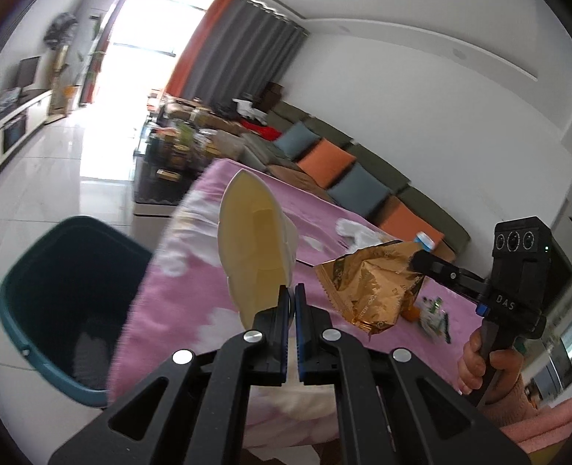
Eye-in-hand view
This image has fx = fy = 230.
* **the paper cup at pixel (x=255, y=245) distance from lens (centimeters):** 11
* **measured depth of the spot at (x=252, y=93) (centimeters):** 328
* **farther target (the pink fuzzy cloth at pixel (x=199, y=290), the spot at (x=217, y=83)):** spot at (x=217, y=83)
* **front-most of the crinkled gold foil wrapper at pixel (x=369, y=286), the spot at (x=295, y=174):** crinkled gold foil wrapper at pixel (x=369, y=286)
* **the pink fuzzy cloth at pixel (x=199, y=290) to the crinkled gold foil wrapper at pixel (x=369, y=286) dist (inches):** 6
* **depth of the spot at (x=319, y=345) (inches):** 3
